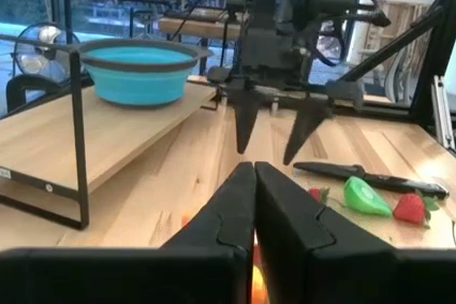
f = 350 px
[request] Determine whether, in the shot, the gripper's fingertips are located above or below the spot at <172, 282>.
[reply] Above
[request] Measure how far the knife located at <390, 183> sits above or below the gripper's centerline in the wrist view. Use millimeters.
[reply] Down by 193 mm
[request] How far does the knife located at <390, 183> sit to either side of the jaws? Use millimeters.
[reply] Right by 213 mm
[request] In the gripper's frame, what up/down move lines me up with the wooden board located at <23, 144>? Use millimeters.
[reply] Down by 115 mm
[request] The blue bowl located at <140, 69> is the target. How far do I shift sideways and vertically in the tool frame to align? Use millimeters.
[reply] Left by 135 mm and down by 50 mm
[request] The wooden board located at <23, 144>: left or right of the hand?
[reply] Left
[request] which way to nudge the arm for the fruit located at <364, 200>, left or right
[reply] Right
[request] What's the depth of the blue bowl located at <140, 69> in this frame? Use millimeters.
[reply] ~495 mm
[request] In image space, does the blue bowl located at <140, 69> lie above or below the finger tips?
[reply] Above
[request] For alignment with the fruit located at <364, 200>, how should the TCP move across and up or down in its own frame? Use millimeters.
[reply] Right by 154 mm and down by 181 mm
